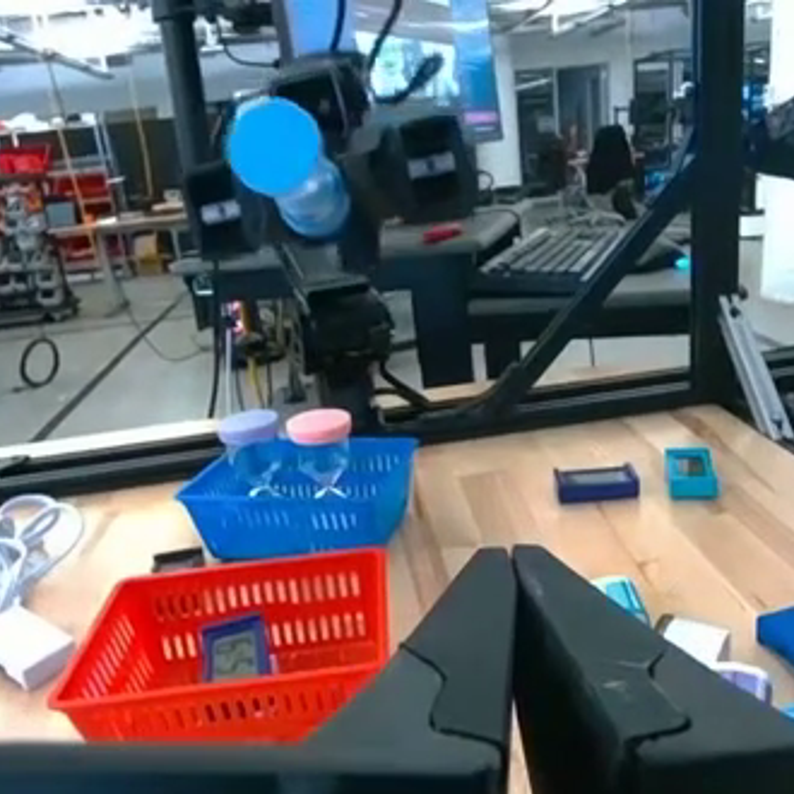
the blue disc at 275,133 width: 5 cm
spatial distance the blue disc at 275,133 to the keyboard at 542,265: 71 cm
distance camera to the keyboard: 107 cm
the white plug block at 18,638 depth (from camera): 47 cm
